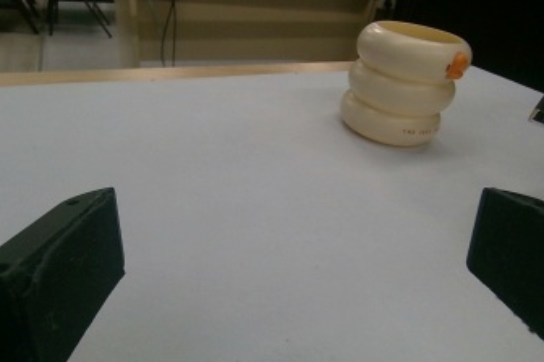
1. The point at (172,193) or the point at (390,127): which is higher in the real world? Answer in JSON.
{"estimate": "point at (390,127)"}
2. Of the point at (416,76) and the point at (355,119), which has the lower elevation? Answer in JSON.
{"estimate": "point at (355,119)"}
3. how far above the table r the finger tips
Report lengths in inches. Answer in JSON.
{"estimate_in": 3.5}
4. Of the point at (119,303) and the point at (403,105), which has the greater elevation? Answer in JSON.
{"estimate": "point at (403,105)"}
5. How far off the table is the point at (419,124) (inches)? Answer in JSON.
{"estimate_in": 1.1}
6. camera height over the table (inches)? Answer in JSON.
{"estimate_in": 6.2}
